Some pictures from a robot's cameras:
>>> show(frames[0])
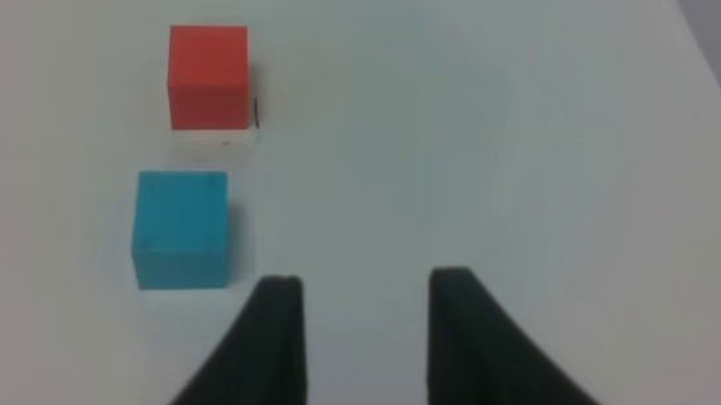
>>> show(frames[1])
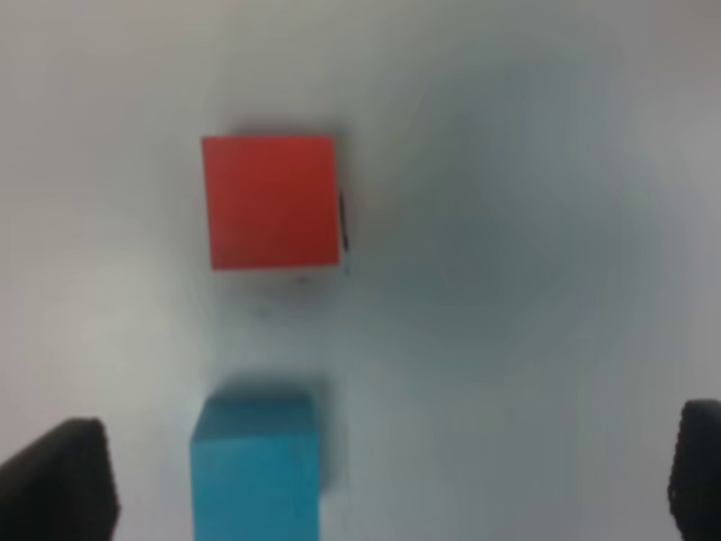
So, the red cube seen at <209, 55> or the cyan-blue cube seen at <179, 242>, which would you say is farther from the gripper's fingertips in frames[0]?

the red cube

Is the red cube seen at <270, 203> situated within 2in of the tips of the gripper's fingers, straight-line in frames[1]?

no

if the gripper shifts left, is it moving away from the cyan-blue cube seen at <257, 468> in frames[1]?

no

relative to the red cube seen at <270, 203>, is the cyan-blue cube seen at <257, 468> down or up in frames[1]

down

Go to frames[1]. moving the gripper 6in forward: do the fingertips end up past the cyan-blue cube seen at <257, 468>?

yes

